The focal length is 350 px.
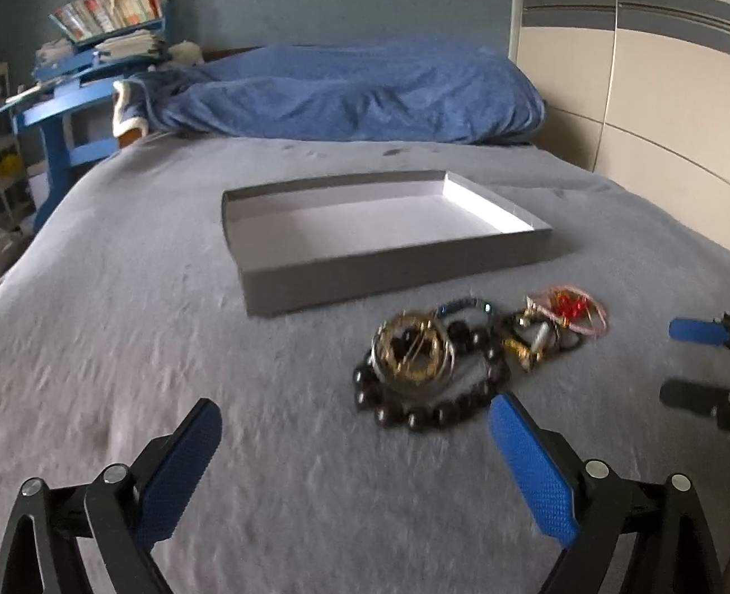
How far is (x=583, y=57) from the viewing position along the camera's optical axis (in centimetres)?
113.2

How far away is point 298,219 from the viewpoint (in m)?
0.361

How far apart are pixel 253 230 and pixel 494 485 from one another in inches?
12.08

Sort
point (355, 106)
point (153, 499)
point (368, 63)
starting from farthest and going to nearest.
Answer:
point (368, 63)
point (355, 106)
point (153, 499)

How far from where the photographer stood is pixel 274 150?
68.6 cm

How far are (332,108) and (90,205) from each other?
729 millimetres

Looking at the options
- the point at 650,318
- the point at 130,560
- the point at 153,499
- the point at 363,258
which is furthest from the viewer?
the point at 650,318

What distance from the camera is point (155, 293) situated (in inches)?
9.45

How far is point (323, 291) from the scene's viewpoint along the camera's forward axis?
232 millimetres

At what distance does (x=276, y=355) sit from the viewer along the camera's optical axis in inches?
7.81

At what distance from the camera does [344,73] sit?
98.7cm

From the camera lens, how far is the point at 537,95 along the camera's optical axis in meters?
0.945

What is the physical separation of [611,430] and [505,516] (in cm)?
9.0

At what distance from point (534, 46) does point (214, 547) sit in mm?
2306

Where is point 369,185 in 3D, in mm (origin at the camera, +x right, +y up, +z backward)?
(6, 136, -406)

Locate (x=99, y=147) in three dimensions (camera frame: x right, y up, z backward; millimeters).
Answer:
(-1292, 748, -1203)

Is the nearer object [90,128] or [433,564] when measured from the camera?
[433,564]

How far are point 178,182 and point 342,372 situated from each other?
0.479m

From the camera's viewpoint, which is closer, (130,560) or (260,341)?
(130,560)

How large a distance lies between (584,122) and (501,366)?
5.714ft

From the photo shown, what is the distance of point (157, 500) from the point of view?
0.061 metres

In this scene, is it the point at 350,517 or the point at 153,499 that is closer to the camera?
the point at 153,499

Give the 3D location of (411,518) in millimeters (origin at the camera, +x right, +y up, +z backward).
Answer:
(20, -91, -121)
